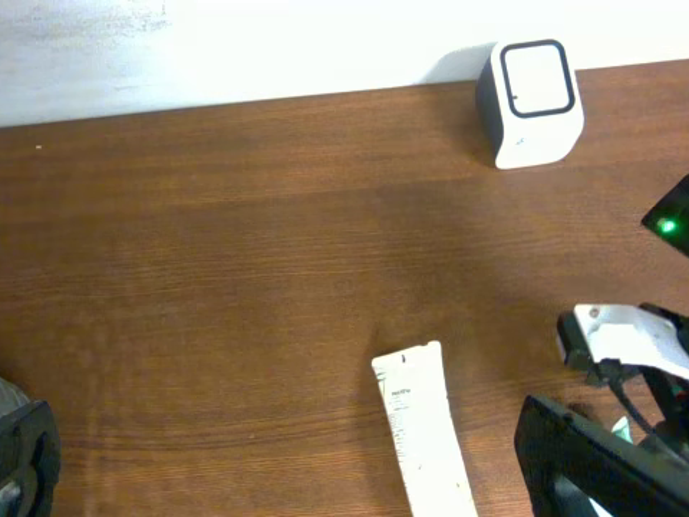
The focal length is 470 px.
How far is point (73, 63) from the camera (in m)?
0.546
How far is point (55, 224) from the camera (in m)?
0.555
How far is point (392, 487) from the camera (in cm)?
42.5
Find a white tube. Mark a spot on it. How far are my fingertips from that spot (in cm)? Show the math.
Where the fingertips would meet: pixel (285, 424), depth ~ 9.5 cm
White tube: pixel (408, 371), depth ~ 44.1 cm
Ahead = object depth - fingertip depth = 44.1 - 9.5 = 34.6 cm
Right of the fingertips ~ 11.2 cm
Down from the fingertips ~ 7.2 cm
Distance = sqrt(ahead**2 + right**2 + down**2) = sqrt(34.6**2 + 11.2**2 + 7.2**2) = 37.1 cm
